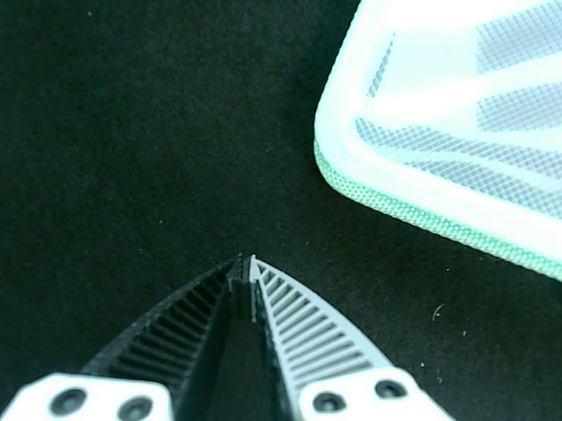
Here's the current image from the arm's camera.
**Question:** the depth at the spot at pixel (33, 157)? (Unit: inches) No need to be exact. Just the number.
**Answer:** 6

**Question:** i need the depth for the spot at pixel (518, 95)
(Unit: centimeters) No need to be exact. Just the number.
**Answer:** 15

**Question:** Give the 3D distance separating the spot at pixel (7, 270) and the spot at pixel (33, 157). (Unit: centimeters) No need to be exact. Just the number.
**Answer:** 5

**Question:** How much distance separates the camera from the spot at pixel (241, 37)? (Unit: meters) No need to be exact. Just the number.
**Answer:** 0.17

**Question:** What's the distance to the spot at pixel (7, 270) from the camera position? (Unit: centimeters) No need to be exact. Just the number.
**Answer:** 16

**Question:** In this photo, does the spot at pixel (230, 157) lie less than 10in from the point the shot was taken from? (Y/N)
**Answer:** Y

